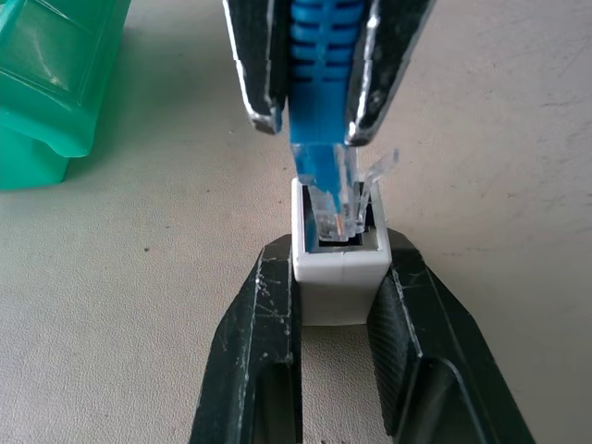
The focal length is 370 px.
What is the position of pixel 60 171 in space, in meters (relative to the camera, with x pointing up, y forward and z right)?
(0.016, 0.113, -0.074)

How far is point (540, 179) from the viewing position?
10.1 cm

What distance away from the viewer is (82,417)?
0.08 m

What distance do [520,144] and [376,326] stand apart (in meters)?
0.07

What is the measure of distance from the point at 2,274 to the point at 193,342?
0.204ft

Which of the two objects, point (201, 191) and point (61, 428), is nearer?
point (61, 428)

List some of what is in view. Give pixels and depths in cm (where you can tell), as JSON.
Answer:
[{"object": "white coupler", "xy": [339, 268], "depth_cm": 6.9}, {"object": "blue cable", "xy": [320, 84]}]

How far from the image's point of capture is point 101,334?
90 millimetres

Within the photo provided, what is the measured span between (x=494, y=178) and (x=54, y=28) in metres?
0.13

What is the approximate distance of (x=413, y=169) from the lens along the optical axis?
0.351 ft

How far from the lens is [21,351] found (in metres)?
0.09

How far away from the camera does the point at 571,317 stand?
0.266ft

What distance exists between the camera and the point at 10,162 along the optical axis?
10.3 centimetres

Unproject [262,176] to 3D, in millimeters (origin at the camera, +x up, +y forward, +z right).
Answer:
(14, 110, -10)

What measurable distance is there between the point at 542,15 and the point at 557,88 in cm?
4.1

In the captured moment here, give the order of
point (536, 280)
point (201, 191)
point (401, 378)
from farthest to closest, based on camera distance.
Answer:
point (201, 191)
point (536, 280)
point (401, 378)

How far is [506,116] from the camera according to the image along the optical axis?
0.11m

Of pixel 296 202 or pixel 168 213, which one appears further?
pixel 168 213
